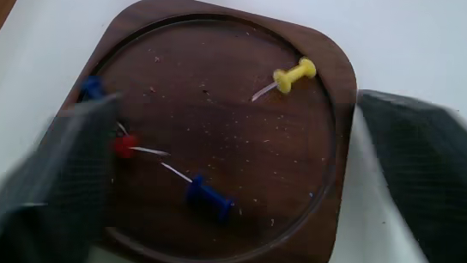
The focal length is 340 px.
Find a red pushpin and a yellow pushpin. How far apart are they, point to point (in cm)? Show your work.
Red pushpin: at (126, 145), depth ≈ 10.2 cm
Yellow pushpin: at (294, 75), depth ≈ 10.7 cm
Gap in the image plane ≈ 5.6 cm
Depth gap = 10.7 - 10.2 = 0.5 cm
Distance = √(gap in the image plane² + depth gap²) = √(5.6² + 0.5²) = 5.6 cm
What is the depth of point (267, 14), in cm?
14.0
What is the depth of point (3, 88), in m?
0.123
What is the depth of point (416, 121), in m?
0.073
